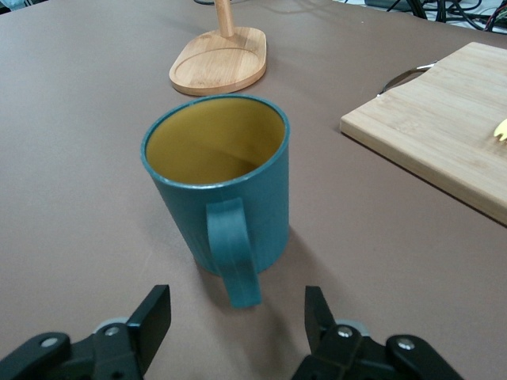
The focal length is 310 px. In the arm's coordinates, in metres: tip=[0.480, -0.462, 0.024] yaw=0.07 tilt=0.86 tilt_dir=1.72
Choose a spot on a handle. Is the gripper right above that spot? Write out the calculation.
Handle: at (227, 233)
Spot straight below the gripper: (245, 332)
Offset right in the image ~ 0.003 m
Offset up in the image ~ 0.014 m
Image right, in the arm's axes = (cos(yaw), sin(yaw)) = (cos(0.07), sin(0.07)) = (0.998, 0.070)
Image up, in the arm's axes = (-sin(yaw), cos(yaw)) = (-0.070, 0.998)
Move = offset right * image right + offset up * image up = 0.003 * (0.998, 0.070) + 0.014 * (-0.070, 0.998) = (0.002, 0.014) m
New position = tip + move = (0.480, -0.462) + (0.002, 0.014) = (0.482, -0.448) m
Length of the move = sqrt(0.002**2 + 0.014**2) = 0.014 m
Lined up (within 0.02 m)? 0.014 < 0.02, so yes
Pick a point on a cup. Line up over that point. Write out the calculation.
Cup: at (215, 153)
Spot straight below the gripper: (245, 332)
Offset right in the image ~ -0.016 m
Offset up in the image ~ 0.106 m
Image right, in the arm's axes = (cos(yaw), sin(yaw)) = (cos(0.07), sin(0.07)) = (0.998, 0.070)
Image up, in the arm's axes = (-sin(yaw), cos(yaw)) = (-0.070, 0.998)
Move = offset right * image right + offset up * image up = -0.016 * (0.998, 0.070) + 0.106 * (-0.070, 0.998) = (-0.023, 0.105) m
New position = tip + move = (0.480, -0.462) + (-0.023, 0.105) = (0.457, -0.357) m
Length of the move = sqrt((-0.023)**2 + 0.105**2) = 0.107 m
Lined up already (within 0.02 m)? 0.107 >= 0.02, so no
